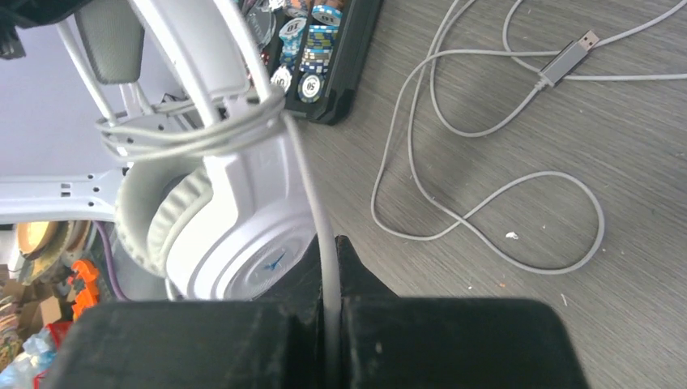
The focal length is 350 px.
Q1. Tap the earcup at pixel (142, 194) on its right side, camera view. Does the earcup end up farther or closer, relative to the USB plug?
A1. farther

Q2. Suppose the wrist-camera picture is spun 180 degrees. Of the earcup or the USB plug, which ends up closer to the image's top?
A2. the earcup

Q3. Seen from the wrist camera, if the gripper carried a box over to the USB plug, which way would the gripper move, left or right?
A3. right

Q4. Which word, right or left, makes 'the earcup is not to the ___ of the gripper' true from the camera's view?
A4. right

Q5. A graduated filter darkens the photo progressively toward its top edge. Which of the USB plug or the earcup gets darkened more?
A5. the USB plug

